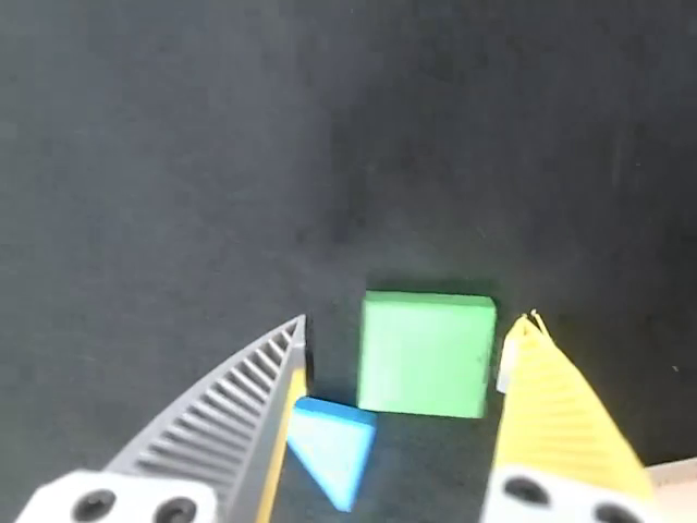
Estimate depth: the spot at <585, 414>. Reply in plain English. The camera is 91 millimeters from the spot at <585, 414>.
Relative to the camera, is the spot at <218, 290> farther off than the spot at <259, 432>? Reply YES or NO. YES
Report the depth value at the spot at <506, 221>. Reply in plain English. I'd say 129 millimeters.
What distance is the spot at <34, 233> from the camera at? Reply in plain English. Estimated at 139 millimeters.
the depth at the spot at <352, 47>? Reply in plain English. It's roughly 119 millimeters from the lens.
